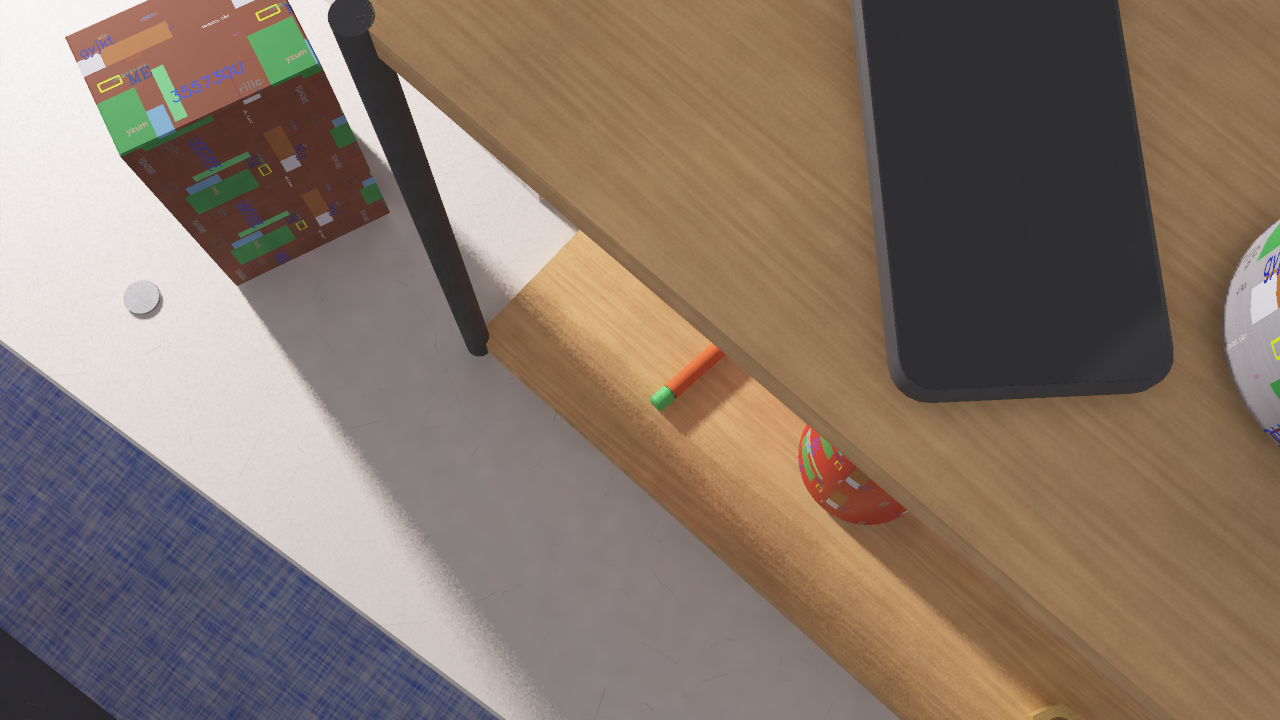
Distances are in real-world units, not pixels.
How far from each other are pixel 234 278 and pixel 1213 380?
0.497m

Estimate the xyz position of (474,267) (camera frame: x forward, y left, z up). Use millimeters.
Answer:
(699, 87, 49)

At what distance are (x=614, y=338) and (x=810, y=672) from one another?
0.191 meters

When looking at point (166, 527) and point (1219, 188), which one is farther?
point (166, 527)

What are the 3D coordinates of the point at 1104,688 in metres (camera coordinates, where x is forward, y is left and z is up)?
(0.631, -0.221, -0.156)

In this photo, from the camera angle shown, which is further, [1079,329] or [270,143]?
[270,143]

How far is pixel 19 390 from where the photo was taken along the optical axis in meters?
1.560

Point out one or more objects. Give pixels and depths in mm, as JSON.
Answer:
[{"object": "box", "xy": [230, 127], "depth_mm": 554}]

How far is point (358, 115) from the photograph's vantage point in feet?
2.364

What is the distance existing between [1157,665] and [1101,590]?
0.022 meters

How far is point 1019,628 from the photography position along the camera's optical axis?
638mm

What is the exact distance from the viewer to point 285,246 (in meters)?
0.680

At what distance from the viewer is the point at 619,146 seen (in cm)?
35.5

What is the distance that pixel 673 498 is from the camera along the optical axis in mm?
652

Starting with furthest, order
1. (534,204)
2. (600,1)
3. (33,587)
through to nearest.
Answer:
(33,587)
(534,204)
(600,1)

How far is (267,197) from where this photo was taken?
62.4cm

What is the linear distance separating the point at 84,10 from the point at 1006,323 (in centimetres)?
59.5

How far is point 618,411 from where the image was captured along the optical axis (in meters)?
0.663
